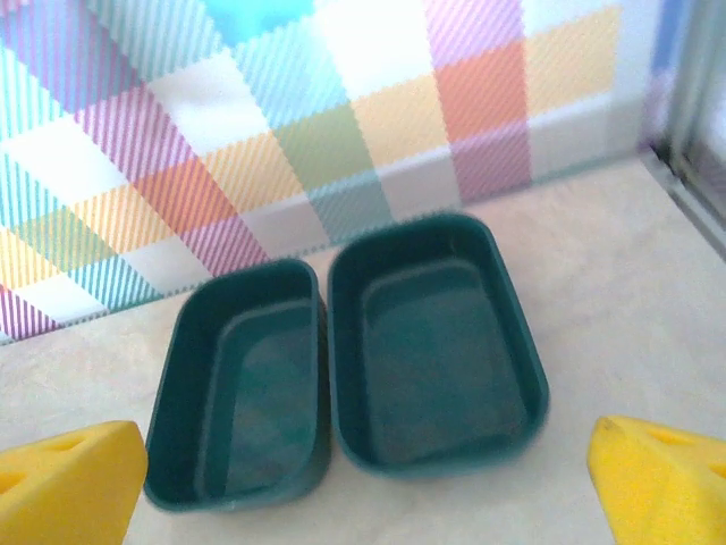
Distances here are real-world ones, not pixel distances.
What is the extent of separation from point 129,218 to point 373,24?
35.4cm

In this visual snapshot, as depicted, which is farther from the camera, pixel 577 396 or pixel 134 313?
pixel 134 313

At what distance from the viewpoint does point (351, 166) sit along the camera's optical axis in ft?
1.653

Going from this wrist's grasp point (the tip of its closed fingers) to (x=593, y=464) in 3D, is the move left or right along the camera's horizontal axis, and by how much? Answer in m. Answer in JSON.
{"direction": "right", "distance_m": 0.048}

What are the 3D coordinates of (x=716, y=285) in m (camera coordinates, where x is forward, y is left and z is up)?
(0.388, -0.315, -0.010)

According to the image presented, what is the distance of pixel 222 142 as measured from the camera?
0.469 m

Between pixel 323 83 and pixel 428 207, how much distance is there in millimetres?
202

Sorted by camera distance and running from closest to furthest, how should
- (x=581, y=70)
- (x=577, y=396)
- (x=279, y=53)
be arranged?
(x=577, y=396)
(x=279, y=53)
(x=581, y=70)

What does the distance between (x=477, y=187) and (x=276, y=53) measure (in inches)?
10.89

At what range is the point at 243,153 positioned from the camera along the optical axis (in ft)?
1.579

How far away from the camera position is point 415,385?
0.416 meters

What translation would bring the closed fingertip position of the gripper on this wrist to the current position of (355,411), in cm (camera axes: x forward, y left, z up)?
(30.1, 0.3, -8.6)

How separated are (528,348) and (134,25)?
0.421m

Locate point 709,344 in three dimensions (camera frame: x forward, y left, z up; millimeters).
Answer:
(360, -287, -58)

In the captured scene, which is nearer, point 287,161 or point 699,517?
point 699,517

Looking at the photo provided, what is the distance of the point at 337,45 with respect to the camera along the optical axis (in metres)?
0.408

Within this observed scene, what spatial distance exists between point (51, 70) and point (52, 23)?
0.044 meters

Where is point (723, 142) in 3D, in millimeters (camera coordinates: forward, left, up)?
(471, -389, 140)

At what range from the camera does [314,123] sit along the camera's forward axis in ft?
1.517

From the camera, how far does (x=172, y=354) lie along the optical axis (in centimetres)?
45.1

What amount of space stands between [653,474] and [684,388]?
346 millimetres

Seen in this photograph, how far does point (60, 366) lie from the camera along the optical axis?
59.3cm

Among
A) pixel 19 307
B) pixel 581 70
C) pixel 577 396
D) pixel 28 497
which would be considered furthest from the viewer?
pixel 19 307

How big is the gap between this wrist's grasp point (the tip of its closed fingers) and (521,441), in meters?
0.244

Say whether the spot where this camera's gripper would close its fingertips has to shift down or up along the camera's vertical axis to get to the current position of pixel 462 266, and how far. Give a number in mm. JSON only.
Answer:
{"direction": "up", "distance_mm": 43}

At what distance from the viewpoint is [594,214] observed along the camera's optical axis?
0.474 meters

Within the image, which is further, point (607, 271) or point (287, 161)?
point (287, 161)
